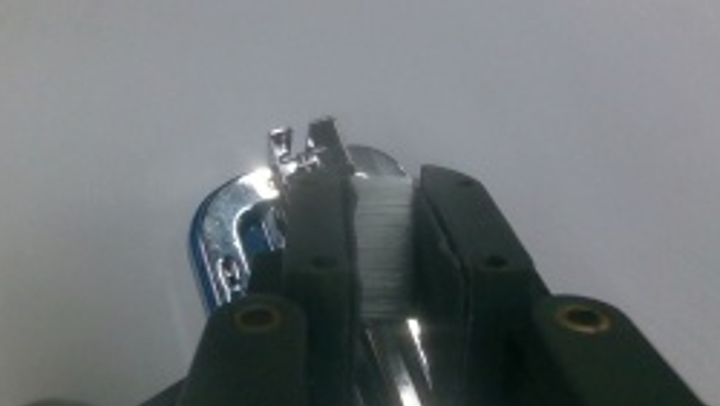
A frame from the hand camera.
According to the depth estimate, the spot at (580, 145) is 18 cm from the camera.
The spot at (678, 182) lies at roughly 18 cm from the camera.
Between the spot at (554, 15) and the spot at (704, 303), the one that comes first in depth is the spot at (704, 303).
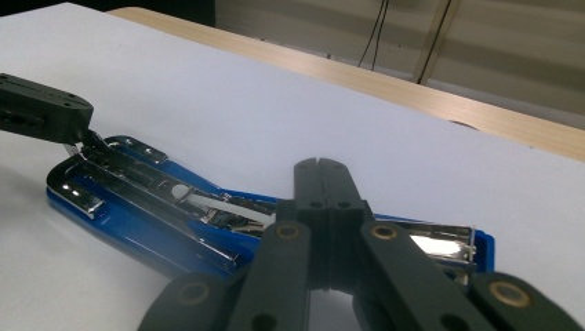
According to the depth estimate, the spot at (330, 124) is 24 cm from the camera.
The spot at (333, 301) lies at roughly 14 cm from the camera.
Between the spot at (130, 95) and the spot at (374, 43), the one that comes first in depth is the spot at (130, 95).
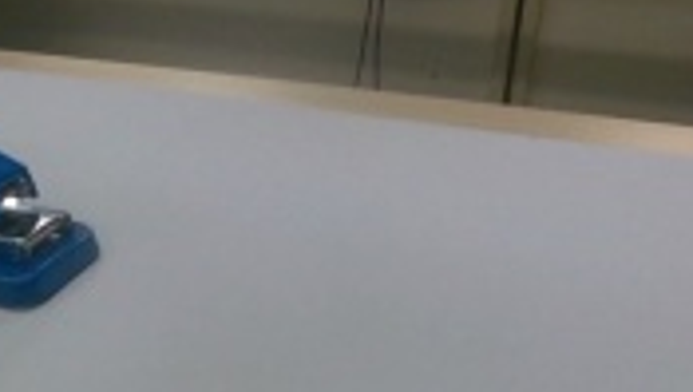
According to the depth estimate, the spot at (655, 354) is 26 cm from the camera.
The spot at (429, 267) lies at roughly 31 cm from the camera.
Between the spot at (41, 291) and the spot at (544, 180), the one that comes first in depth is the spot at (41, 291).
